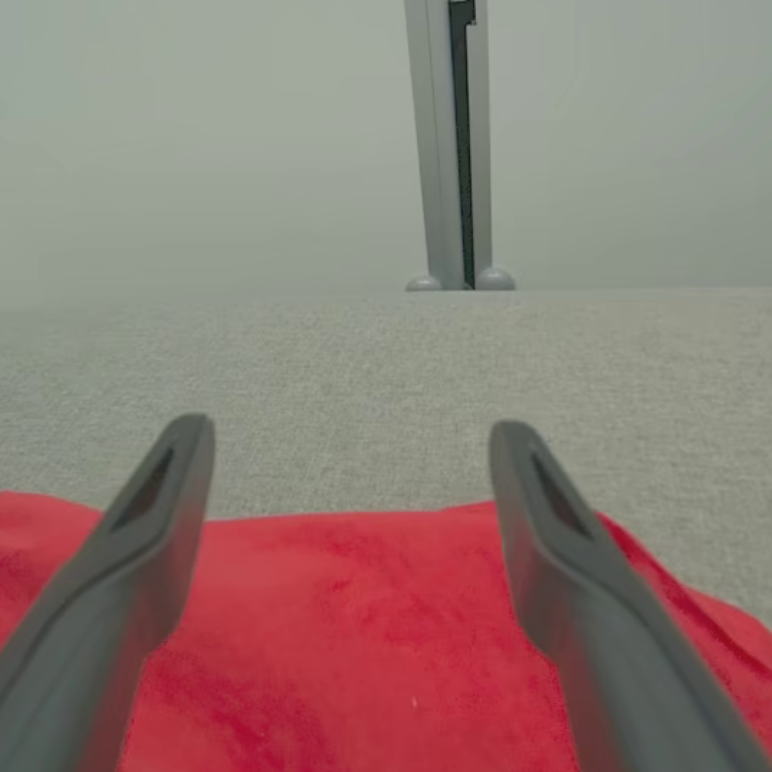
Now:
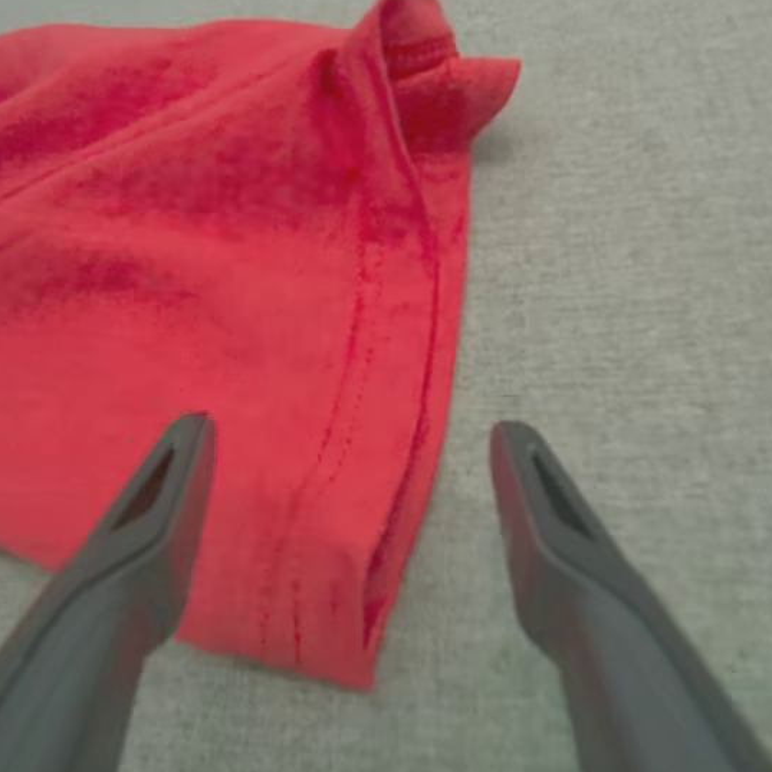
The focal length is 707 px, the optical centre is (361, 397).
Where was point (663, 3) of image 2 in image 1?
[720, 527]
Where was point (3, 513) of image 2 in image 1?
out of view
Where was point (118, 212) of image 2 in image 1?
[202, 735]
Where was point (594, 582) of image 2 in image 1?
on the gripper
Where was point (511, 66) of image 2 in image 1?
hidden
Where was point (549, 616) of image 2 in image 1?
on the gripper
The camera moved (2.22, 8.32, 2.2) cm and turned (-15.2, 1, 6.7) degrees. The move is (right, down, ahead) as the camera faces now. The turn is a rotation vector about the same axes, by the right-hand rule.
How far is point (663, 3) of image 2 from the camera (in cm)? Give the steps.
Same point in image 1: (720, 527)
Lens distortion: small
With the camera's turn undone = (720, 527) rotated by (15.2, -1, -6.7) degrees = (704, 297)
Shift in y = 297 − 3 = 294 px
Pixels from centre = 297 − 397 = -100 px
Depth = (focal length × move down − pixels from centre × move ahead) ÷ shift = (707 × 8.32 − (-100) × 2.2) ÷ 294 = (5882.24 − (-220)) ÷ 294 = 6102.24 ÷ 294 = 20.8 cm
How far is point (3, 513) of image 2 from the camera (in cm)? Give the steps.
Same point in image 1: out of view, so can't triangulate
Depth ≈ 14.1 cm
